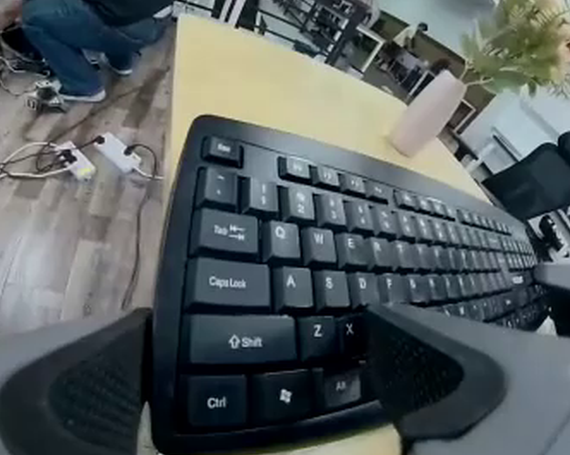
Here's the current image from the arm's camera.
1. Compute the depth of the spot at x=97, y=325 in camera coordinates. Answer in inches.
3in.
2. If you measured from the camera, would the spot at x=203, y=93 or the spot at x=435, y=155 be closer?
The spot at x=203, y=93.
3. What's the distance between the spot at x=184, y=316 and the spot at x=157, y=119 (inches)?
56in.
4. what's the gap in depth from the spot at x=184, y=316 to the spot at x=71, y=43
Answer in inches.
24in.
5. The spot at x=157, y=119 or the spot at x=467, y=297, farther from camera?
The spot at x=157, y=119.
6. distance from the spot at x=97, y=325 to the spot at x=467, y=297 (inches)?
7in.
